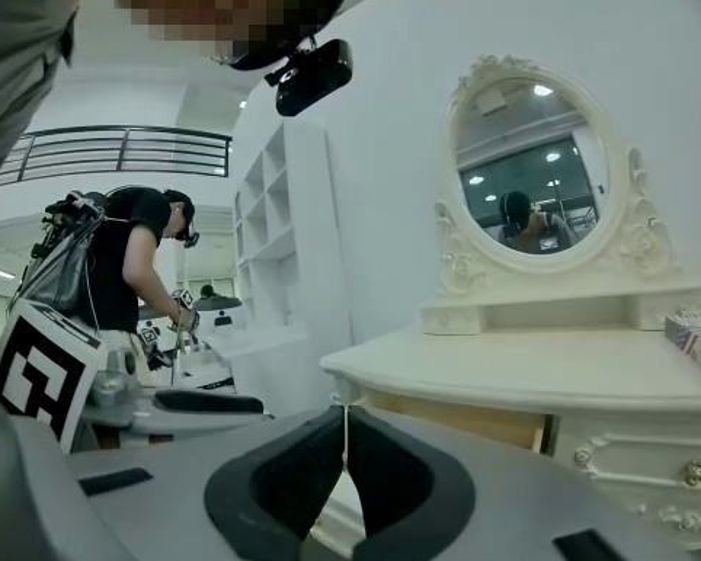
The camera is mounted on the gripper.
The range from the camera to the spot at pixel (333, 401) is 51 centimetres.
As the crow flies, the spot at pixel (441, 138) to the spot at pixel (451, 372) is 74 centimetres.
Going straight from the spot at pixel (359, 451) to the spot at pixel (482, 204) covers 75 centimetres.
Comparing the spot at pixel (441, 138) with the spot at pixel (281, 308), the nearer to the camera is the spot at pixel (441, 138).
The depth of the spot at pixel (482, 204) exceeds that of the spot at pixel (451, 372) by 30 centimetres.
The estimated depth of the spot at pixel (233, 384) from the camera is 70 centimetres.
